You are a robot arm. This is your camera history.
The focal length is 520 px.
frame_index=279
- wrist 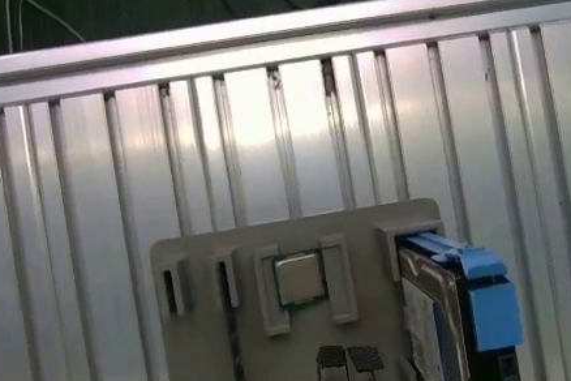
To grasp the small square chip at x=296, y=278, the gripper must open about 33 mm.
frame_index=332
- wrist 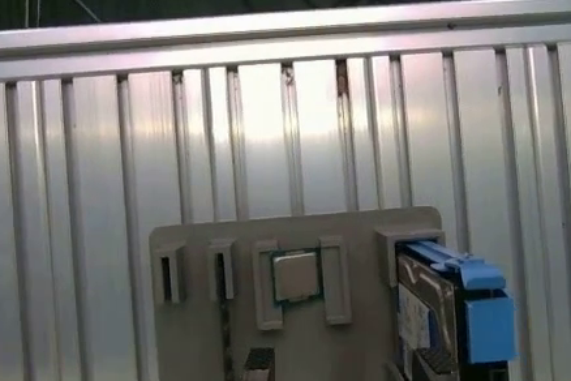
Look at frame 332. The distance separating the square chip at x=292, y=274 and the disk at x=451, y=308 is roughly 151 mm.
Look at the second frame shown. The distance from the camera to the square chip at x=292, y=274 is 356 mm.
